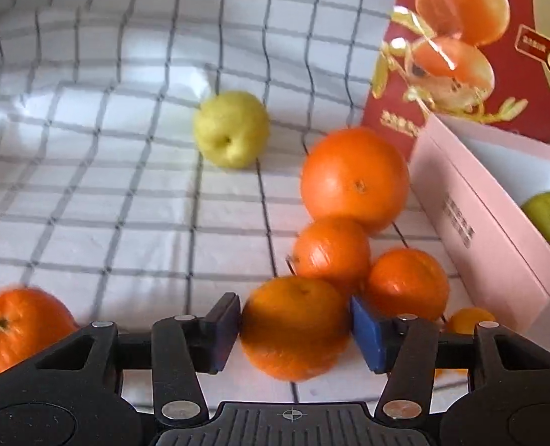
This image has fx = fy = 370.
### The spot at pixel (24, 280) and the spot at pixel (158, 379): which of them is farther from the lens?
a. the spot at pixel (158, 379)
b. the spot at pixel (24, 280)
b

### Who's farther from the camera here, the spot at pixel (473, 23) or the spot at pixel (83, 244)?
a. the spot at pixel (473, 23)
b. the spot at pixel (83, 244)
a

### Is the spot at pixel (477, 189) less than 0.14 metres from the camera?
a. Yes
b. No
b

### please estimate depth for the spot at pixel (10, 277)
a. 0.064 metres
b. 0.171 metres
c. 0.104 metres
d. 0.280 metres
b

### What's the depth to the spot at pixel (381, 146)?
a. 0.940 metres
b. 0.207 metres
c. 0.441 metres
b

